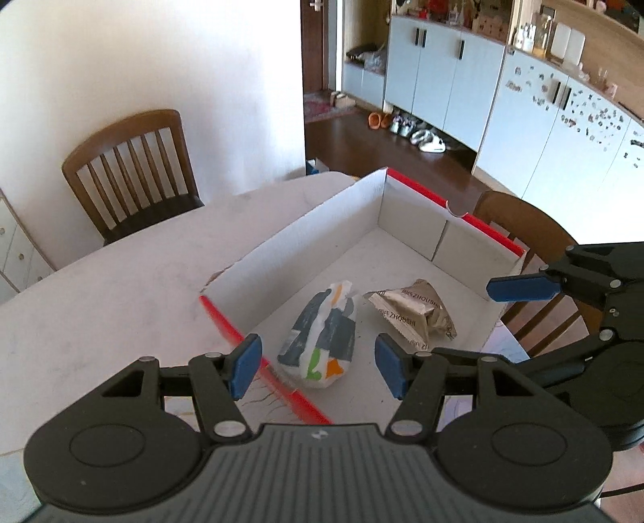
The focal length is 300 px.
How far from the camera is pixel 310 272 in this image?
0.377 m

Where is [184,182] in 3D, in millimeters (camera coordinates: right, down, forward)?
(-498, -320, 1019)

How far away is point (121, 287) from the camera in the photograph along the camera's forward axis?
0.385m

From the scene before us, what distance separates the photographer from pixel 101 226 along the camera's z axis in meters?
0.899

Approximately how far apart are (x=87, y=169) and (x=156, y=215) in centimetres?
32.6

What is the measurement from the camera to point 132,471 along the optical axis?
0.130ft

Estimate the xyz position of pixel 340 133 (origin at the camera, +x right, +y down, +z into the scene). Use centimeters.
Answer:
(17.7, -107.0, 221.8)

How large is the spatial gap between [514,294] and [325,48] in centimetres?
311.4

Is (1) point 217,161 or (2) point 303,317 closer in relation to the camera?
(2) point 303,317

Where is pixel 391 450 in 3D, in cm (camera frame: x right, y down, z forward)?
(1.5, 3.7, 5.1)

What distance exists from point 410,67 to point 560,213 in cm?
147.9

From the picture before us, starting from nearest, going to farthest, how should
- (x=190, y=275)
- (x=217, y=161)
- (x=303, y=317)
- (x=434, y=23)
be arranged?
(x=303, y=317) → (x=190, y=275) → (x=217, y=161) → (x=434, y=23)

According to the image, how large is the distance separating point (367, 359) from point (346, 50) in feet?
9.799

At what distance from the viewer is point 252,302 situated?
317mm

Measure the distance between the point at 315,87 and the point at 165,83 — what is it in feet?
7.637

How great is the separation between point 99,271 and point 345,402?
16.74 inches

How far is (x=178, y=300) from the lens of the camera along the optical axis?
37.4 centimetres

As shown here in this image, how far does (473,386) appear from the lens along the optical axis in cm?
8.4

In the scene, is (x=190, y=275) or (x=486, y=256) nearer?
(x=486, y=256)

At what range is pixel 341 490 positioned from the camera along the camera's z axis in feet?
0.137

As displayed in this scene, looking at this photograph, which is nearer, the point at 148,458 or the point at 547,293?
the point at 148,458

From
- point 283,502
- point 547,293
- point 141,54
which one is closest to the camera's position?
point 283,502

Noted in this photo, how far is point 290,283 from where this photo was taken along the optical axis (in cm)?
35.3
